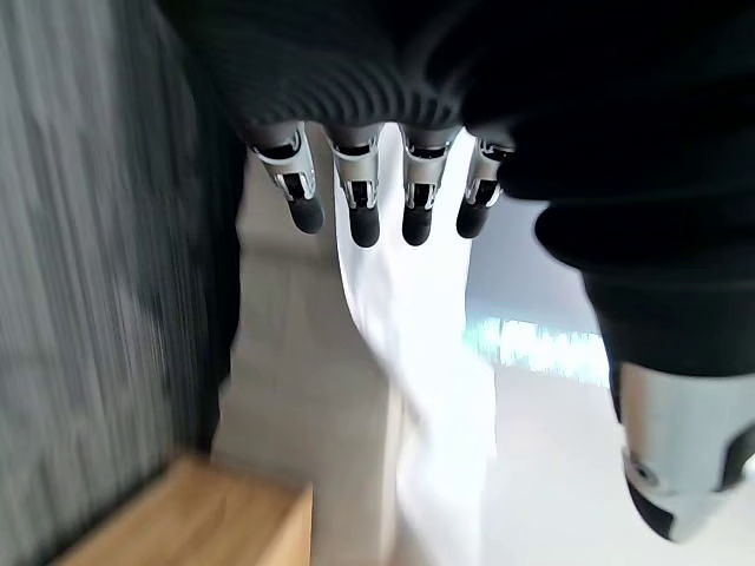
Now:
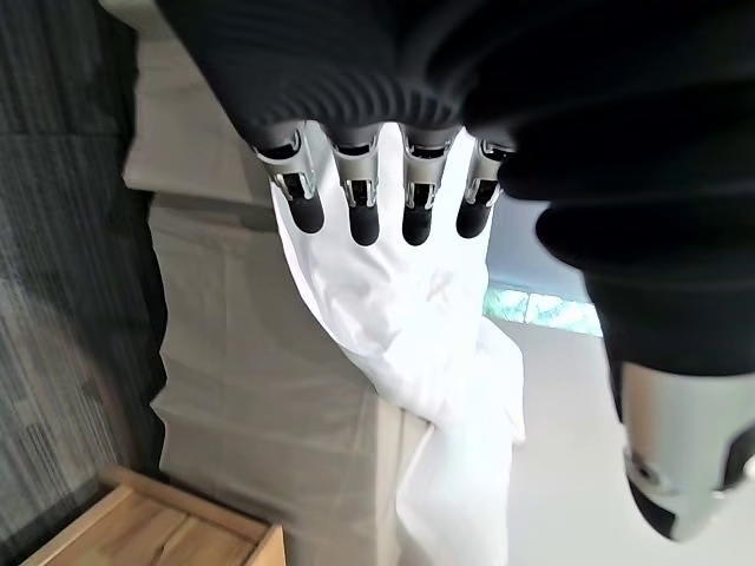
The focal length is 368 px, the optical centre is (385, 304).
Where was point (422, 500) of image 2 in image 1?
[415, 479]
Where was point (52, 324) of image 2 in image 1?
[150, 331]
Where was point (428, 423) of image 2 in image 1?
[419, 424]
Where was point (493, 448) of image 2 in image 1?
[469, 447]
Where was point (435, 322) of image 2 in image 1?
[432, 335]
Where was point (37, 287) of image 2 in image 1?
[146, 303]
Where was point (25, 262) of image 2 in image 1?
[142, 285]
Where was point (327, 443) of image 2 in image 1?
[351, 423]
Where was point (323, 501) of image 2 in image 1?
[343, 471]
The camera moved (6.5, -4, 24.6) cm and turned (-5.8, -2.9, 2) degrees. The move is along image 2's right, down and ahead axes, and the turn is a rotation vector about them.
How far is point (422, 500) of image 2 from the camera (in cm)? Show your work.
In image 1: (415, 479)
Lens distortion: small
With the camera's turn undone = (415, 479) rotated by (5.8, 2.9, -2) degrees = (437, 435)
Shift in y = 435 - 500 = -65 px
Pixels from centre = 435 - 304 = 131 px
Depth = (focal length · move down - pixels from centre · move ahead) / shift = (368 · (-4) - 131 · 24.6) / (-65) = (-1472 - 3222.6) / (-65) = -4694.6 / (-65) = 72.2 cm
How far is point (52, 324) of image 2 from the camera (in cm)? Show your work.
In image 1: (150, 331)
Lens distortion: small
With the camera's turn undone = (150, 331) rotated by (5.8, 2.9, -2) degrees = (177, 301)
Shift in x = 177 - 52 = 125 px
Pixels from centre = 177 - 385 = -208 px
Depth = (focal length · move right - pixels from centre · move ahead) / shift = (368 · 6.5 - (-208) · 24.6) / 125 = (2392 - (-5116.8)) / 125 = 7508.8 / 125 = 60.1 cm
